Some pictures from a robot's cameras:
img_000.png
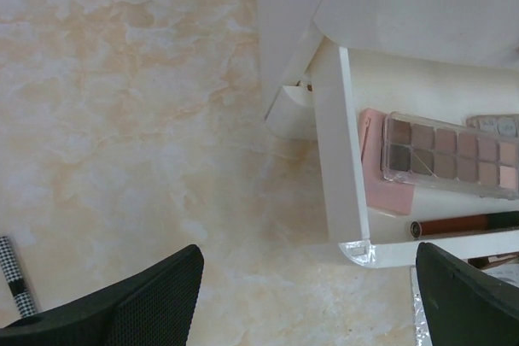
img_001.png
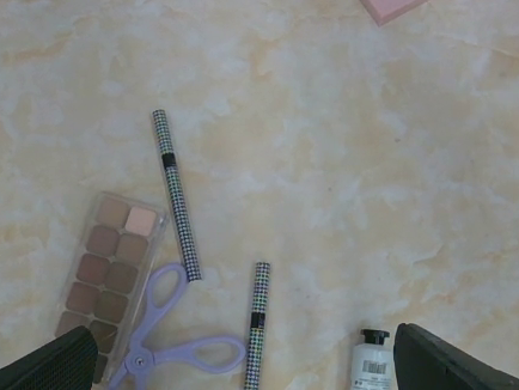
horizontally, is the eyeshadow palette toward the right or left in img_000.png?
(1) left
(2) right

(2)

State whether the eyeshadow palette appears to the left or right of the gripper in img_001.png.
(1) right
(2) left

(2)

